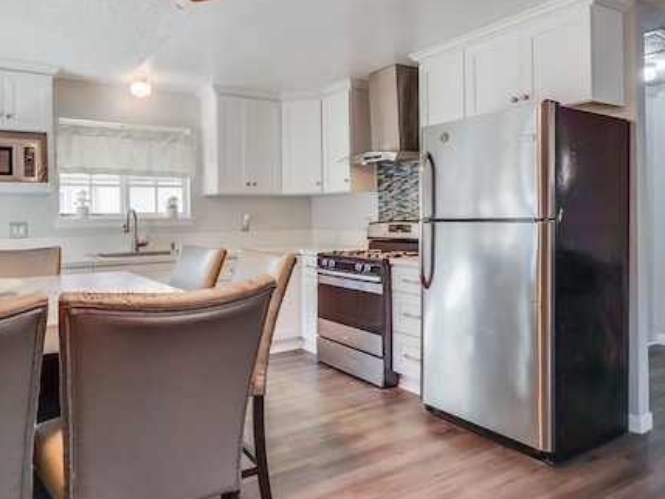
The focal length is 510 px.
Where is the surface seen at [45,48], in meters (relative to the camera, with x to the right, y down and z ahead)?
(-1.82, -1.28, 3.02)

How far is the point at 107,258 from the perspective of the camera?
369 cm

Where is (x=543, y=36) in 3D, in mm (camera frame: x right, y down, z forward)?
(1125, -1159, 2903)

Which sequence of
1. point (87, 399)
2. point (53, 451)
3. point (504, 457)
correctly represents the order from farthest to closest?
1. point (504, 457)
2. point (53, 451)
3. point (87, 399)

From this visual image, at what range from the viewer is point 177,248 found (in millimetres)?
4290

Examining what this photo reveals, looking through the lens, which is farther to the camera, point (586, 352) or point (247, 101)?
point (247, 101)

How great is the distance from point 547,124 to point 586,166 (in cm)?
36

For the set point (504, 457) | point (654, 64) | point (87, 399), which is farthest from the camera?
point (654, 64)

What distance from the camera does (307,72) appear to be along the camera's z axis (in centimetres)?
392

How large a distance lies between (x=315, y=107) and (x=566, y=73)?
2.22m

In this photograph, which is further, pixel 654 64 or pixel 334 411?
pixel 654 64

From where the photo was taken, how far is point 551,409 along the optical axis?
2.49 meters

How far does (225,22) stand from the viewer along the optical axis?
2.83 metres

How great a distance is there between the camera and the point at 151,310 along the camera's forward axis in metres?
0.98

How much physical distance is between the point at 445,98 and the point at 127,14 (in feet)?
6.68

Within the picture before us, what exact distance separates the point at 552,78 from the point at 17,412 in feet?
9.53

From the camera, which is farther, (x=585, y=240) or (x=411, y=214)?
(x=411, y=214)

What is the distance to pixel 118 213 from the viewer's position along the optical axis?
4.13 m

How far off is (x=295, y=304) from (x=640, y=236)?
2.43 m

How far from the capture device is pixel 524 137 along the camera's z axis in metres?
2.48

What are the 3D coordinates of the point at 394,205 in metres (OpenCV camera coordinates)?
(0.50, -0.37, 4.38)

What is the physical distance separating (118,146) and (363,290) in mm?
2298

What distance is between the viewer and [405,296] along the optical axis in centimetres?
337
